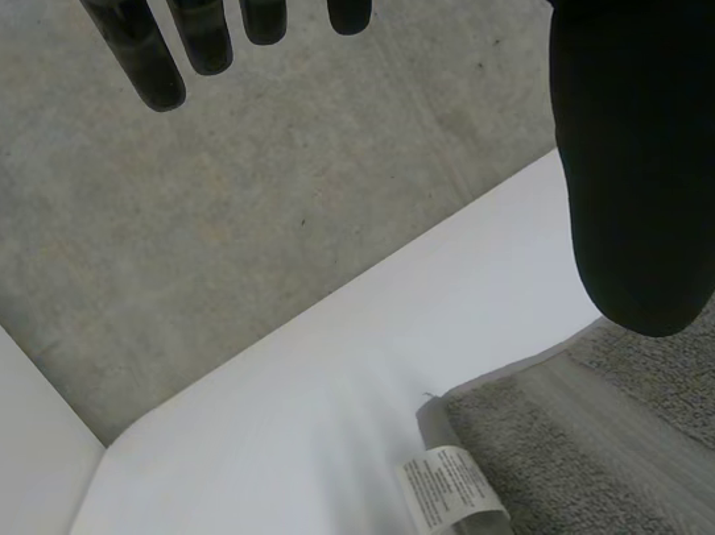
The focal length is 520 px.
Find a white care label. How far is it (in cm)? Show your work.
Location: (445, 485)
Opposite edges: (406, 502), (483, 476)
Apparent size = √((483 - 406)² + (502 - 476)²) = 81 px
Physical size ≈ 4.6 cm
Depth = focal length × physical size / apparent size = 520 × 4.6 / 81 = 29.5 cm
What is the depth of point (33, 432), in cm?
53.3
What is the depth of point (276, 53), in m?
0.625
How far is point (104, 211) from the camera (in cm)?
60.9
